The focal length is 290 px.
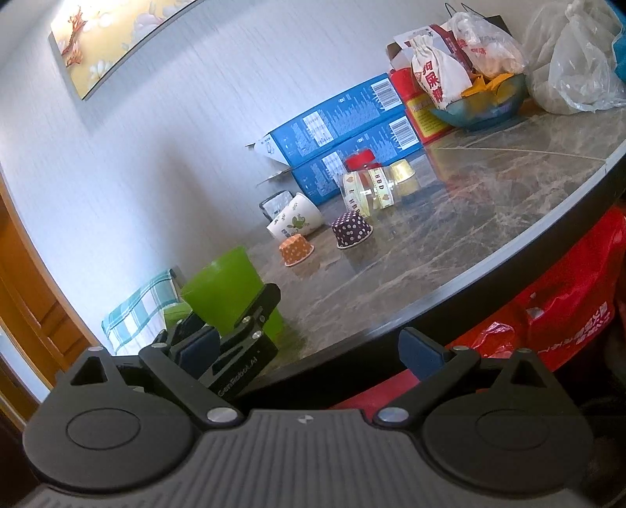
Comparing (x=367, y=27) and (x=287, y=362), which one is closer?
(x=287, y=362)

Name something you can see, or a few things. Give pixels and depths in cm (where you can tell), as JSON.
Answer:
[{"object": "orange cupcake liner", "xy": [296, 250], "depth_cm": 38.5}, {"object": "clear jar", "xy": [368, 188]}, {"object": "white floral cup", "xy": [294, 223], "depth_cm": 44.1}, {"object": "table", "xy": [489, 203], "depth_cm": 23.0}, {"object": "purple dotted liner", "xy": [351, 231], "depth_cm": 32.6}]

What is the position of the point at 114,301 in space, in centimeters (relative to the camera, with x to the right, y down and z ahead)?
(-80.2, 16.7, 99.4)

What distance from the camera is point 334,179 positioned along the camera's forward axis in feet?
2.068

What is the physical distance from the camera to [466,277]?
0.176 meters

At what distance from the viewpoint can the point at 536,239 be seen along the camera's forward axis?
0.532ft

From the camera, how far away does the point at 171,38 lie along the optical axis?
0.676 m

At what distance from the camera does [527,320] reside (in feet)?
0.911

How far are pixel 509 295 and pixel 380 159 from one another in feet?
1.646

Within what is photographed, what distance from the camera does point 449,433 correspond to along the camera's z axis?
4.6 cm

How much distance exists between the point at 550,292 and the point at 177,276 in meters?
1.036

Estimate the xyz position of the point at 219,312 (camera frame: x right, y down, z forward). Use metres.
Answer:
(-0.074, 0.042, 0.228)

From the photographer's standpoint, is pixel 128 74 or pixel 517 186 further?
pixel 128 74

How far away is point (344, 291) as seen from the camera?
0.832 feet

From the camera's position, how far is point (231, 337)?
0.570ft

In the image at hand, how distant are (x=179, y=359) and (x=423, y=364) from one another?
0.304 feet

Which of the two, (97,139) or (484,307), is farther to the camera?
(97,139)

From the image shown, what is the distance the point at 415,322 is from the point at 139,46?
111.8 cm
